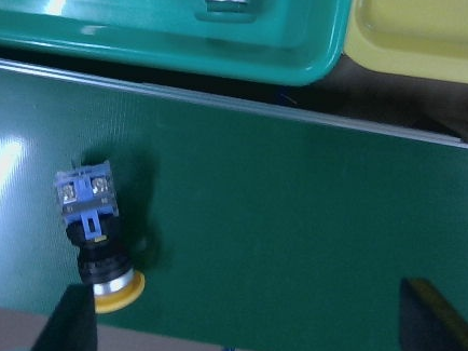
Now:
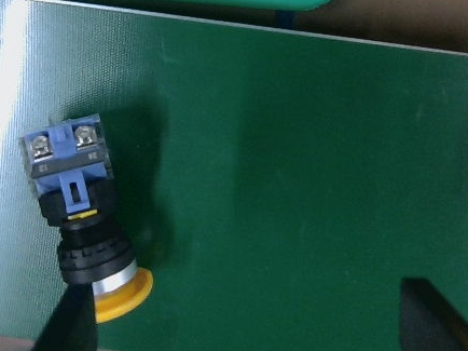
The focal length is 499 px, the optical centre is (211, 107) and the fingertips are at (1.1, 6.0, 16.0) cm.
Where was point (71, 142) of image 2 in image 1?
[89, 190]
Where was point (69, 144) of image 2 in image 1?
[88, 191]
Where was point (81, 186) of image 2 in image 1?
[96, 220]
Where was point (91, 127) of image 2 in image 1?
[103, 178]
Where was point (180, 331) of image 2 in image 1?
[165, 314]
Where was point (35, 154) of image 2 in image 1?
[64, 198]
